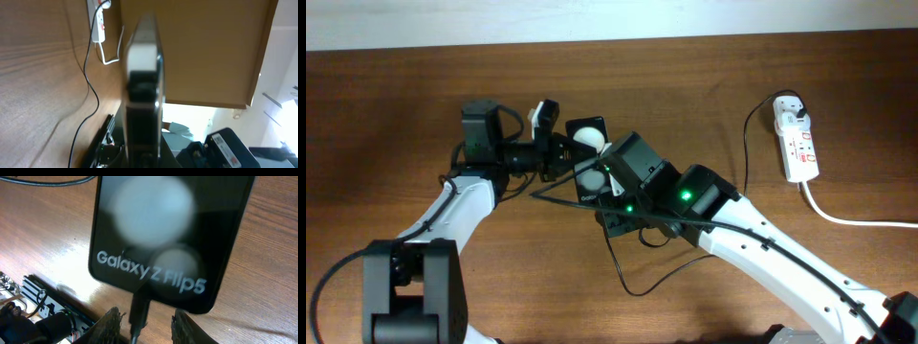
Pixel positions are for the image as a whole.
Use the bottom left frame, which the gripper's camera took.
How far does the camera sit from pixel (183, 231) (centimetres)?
Approx. 6.7 centimetres
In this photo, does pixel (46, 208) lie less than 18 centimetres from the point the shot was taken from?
Nope
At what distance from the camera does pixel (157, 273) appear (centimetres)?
Approx. 7.3 centimetres
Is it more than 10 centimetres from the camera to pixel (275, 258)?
Yep
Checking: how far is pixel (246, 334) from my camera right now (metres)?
Approx. 0.252 metres
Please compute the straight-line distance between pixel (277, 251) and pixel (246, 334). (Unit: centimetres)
Approx. 14.5 centimetres
